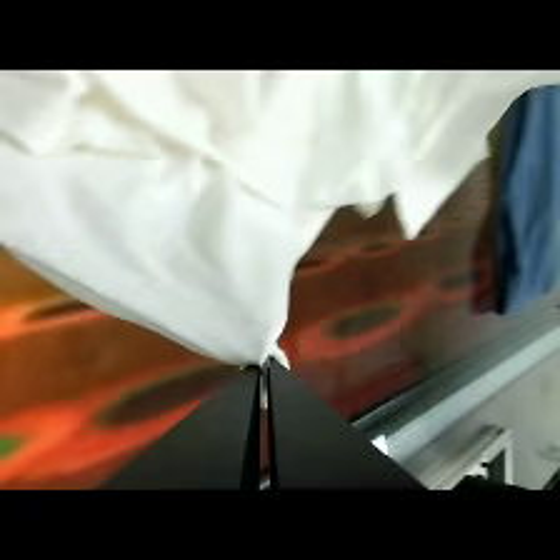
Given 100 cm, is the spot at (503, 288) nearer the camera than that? Yes.
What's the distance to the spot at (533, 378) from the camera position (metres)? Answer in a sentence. The spot at (533, 378) lies at roughly 0.953 m from the camera.
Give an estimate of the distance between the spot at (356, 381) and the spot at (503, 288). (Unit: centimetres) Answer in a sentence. Between the spot at (356, 381) and the spot at (503, 288), the distance is 30.1 cm.
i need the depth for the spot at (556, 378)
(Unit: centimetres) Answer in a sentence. Looking through the camera, the spot at (556, 378) is about 103.7 cm away.
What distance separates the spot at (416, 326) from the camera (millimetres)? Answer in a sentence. Looking through the camera, the spot at (416, 326) is about 694 mm away.
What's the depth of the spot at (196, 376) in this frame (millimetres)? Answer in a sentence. Relative to the camera, the spot at (196, 376) sits at a depth of 446 mm.
